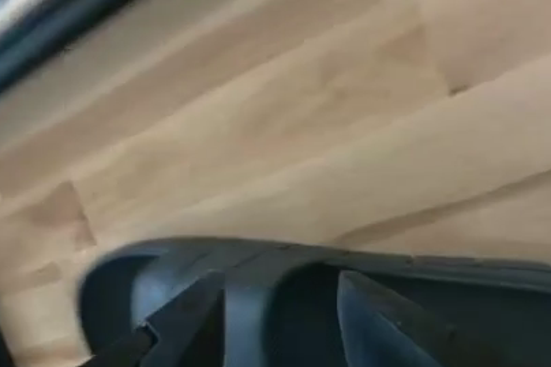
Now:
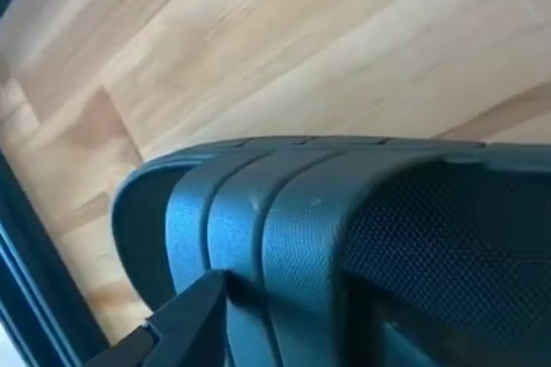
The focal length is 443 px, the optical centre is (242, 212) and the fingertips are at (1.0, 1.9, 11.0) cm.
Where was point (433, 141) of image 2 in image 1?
[318, 248]
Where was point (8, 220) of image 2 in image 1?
out of view
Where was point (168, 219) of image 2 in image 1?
[136, 295]
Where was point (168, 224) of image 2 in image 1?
[136, 299]
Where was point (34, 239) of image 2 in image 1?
out of view
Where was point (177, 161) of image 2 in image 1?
[145, 251]
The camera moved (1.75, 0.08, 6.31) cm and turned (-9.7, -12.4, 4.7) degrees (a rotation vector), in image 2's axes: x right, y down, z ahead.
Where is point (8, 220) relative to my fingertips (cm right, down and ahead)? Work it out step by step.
In image 1: out of view, so can't triangulate
Estimated depth ~ 26.5 cm
Right of the camera = (x - centre x) * depth / focal length = (8 - 242) * 26.5 / 443 = -14.0 cm
Down from the camera = (y - centre y) * depth / focal length = (220 - 212) * 26.5 / 443 = 0.5 cm
From the fingertips = (right, down, depth) - fingertips = (-14.0, 0.5, 26.5) - (1.0, 1.9, 11.0) = (-15.0, -1.4, 15.5) cm
Would closing now pinch that exact spot? no
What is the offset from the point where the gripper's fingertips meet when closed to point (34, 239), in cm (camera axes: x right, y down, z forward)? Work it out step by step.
In image 1: out of view, so can't triangulate
Estimated depth ~ 26.7 cm
Right of the camera = (x - centre x) * depth / focal length = (34 - 242) * 26.7 / 443 = -12.5 cm
Down from the camera = (y - centre y) * depth / focal length = (239 - 212) * 26.7 / 443 = 1.6 cm
From the fingertips = (right, down, depth) - fingertips = (-12.5, 1.6, 26.7) - (1.0, 1.9, 11.0) = (-13.5, -0.3, 15.7) cm
Would closing now pinch that exact spot? no
